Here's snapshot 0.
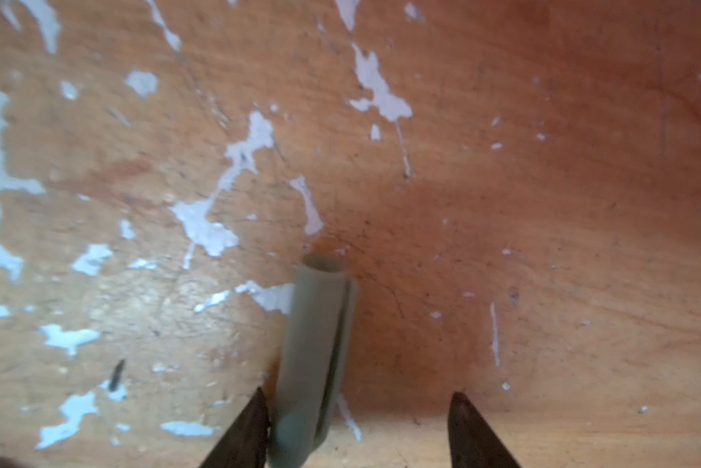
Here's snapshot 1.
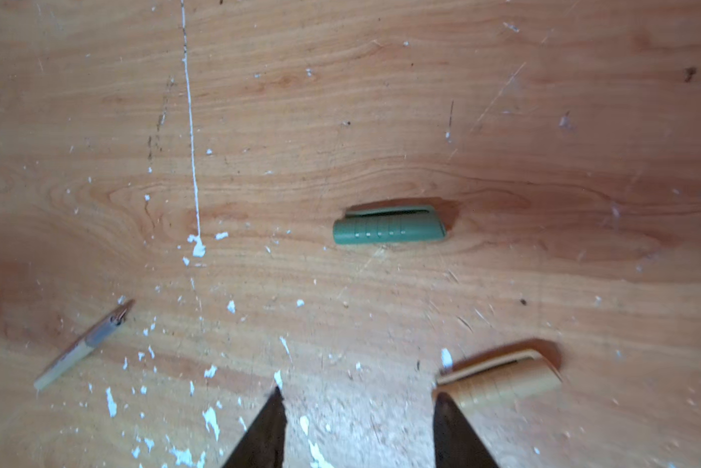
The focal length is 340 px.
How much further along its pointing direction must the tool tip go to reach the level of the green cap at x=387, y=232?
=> Looks like 8.9 centimetres.
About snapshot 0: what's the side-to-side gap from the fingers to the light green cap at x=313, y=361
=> About 1.1 centimetres to the left.
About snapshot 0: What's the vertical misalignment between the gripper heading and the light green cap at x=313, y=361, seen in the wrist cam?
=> Jog 1.7 centimetres up.
